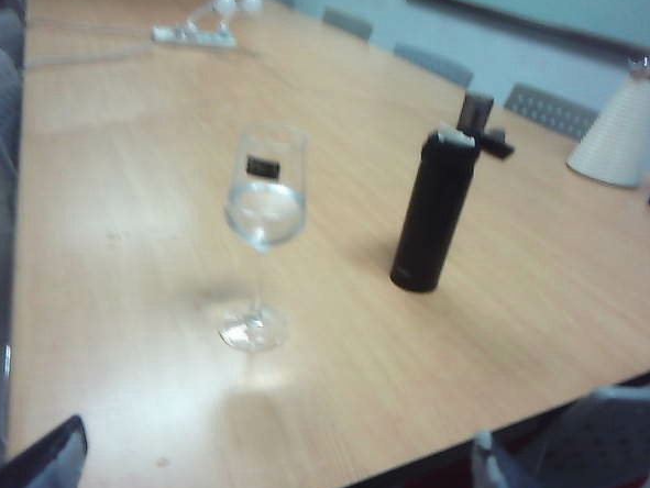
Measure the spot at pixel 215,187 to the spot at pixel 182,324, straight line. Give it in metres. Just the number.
0.351
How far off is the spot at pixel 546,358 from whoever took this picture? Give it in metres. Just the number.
0.571
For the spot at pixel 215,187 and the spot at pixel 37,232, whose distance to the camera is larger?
spot at pixel 215,187
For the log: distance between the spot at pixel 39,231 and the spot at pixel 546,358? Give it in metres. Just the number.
0.638
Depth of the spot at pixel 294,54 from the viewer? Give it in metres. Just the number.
1.911
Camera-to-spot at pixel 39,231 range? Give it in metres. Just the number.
0.642
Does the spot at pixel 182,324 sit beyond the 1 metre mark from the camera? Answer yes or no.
No
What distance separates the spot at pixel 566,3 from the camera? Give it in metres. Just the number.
2.564
